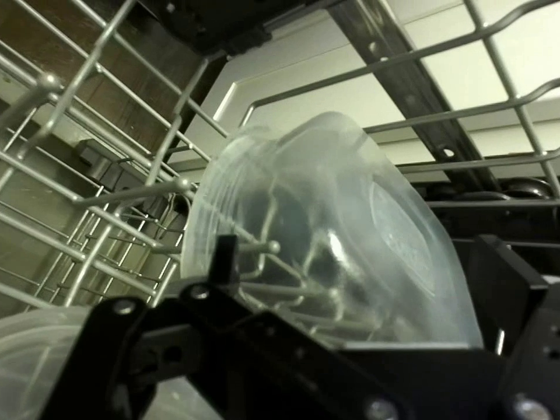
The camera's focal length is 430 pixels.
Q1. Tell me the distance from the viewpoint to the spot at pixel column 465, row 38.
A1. 18.4 cm

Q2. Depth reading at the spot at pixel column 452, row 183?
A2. 29.8 cm

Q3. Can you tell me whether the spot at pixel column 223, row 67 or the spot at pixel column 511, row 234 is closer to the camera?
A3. The spot at pixel column 511, row 234

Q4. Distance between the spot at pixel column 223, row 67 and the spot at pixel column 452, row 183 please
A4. 48.2 cm

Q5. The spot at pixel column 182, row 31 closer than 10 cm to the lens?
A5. Nope

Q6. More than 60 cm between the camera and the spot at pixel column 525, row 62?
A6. Nope

